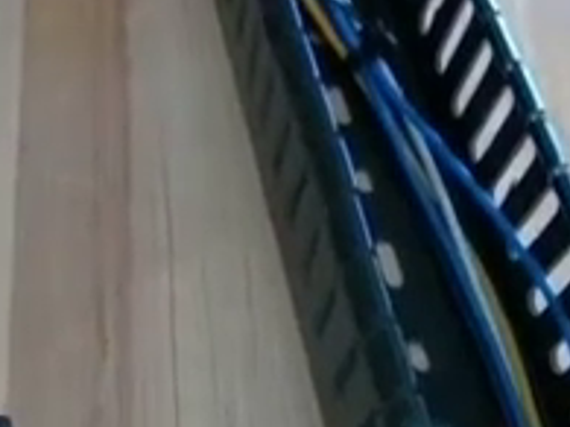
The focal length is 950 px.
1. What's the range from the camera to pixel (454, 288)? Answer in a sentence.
I'd say 23.8 cm.
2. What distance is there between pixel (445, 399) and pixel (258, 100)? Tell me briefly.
Close to 8.6 cm.
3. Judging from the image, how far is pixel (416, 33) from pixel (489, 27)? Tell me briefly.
approx 4.3 cm
